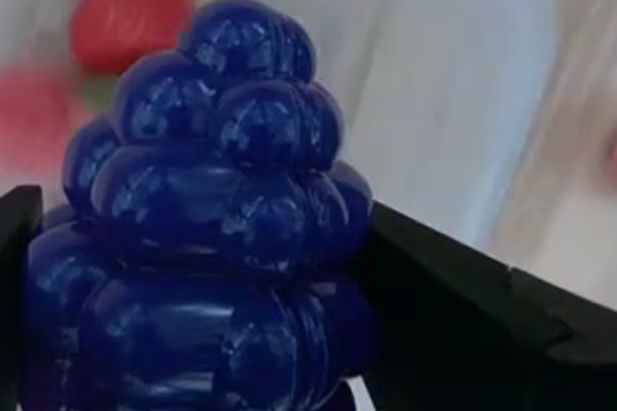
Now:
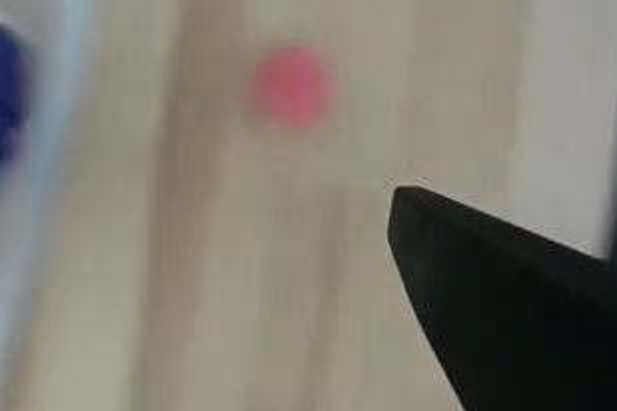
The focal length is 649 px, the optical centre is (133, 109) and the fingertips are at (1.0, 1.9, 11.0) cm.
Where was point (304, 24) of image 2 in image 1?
out of view
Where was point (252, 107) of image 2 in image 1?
[611, 180]
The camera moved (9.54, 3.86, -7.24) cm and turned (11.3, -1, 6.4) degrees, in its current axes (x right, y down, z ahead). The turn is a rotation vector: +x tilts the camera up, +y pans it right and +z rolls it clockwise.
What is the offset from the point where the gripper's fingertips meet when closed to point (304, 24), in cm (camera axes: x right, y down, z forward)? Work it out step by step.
In image 1: out of view, so can't triangulate
Estimated depth ≈ 25.2 cm
Right of the camera = (x − centre x) × depth ÷ focal length = (304 − 133) × 25.2 ÷ 649 = 6.6 cm
Down from the camera = (y − centre y) × depth ÷ focal length = (24 − 109) × 25.2 ÷ 649 = -3.3 cm
Offset = (right, down, depth) − fingertips = (6.6, -3.3, 25.2) − (1.0, 1.9, 11.0) = (5.6, -5.2, 14.2) cm
Between the fingers? no
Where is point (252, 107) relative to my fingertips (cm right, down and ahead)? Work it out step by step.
In image 1: (611, 180)
Lens distortion: small
With the camera's turn undone = (611, 180) rotated by (-11.3, 1, -6.4) degrees = (658, 257)
Shift in x = 658 − 252 = 406 px
Pixels from centre = 658 − 133 = 525 px
Depth = (focal length × move right − pixels from centre × move ahead) ÷ shift = (649 × 9.54 − 525 × (-7.24)) ÷ 406 = (6191.46 − (-3801)) ÷ 406 = 9992.46 ÷ 406 = 24.6 cm
Right of the camera = (x − centre x) × depth ÷ focal length = (252 − 133) × 24.6 ÷ 649 = 4.5 cm
Down from the camera = (y − centre y) × depth ÷ focal length = (107 − 109) × 24.6 ÷ 649 = -0.1 cm
Offset = (right, down, depth) − fingertips = (4.5, -0.1, 24.6) − (1.0, 1.9, 11.0) = (3.5, -2.0, 13.6) cm
Between the fingers? no
